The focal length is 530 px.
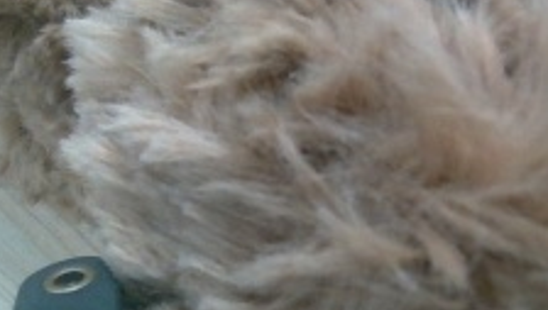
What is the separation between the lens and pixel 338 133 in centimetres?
6.7

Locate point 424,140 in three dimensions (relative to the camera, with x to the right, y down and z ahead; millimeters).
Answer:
(18, -2, 62)

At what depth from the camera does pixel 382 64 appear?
0.221ft

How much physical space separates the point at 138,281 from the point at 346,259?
33 millimetres

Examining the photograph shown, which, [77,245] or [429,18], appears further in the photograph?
[77,245]

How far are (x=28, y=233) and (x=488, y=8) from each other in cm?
16.0

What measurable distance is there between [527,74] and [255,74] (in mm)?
36

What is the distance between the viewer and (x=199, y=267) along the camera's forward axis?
71 millimetres

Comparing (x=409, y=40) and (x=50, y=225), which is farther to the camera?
(x=50, y=225)

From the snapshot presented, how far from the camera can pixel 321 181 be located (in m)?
0.065

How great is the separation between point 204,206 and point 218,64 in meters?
0.020

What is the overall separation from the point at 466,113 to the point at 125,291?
0.054 m

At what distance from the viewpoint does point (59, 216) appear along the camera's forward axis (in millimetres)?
182

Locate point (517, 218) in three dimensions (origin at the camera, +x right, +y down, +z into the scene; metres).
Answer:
(0.027, 0.007, 0.056)

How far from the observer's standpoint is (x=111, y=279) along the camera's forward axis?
0.082 metres

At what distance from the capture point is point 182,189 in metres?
0.074

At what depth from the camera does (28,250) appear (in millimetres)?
176

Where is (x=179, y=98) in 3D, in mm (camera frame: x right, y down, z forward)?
(-13, -8, 78)

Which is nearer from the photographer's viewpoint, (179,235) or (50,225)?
(179,235)

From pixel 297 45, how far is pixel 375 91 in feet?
0.044

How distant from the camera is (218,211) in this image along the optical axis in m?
0.071
